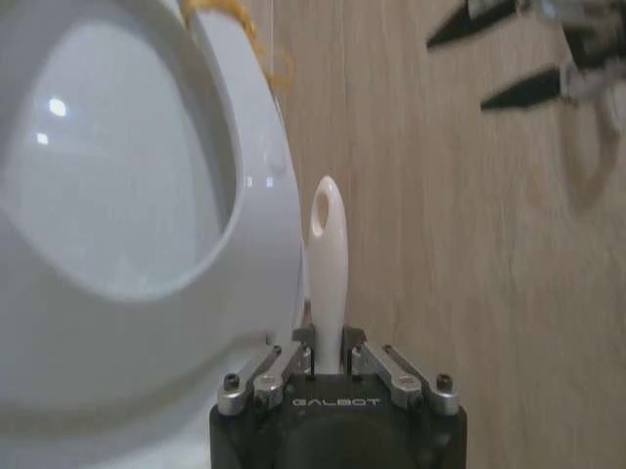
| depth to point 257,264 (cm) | 33.6 |
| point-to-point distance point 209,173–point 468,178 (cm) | 45.5 |
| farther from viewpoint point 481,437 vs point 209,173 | point 481,437 |
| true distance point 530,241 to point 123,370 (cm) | 57.0 |
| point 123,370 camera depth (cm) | 25.9 |
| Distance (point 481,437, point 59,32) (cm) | 70.4 |
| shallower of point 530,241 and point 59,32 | point 59,32 |
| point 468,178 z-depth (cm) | 58.1 |
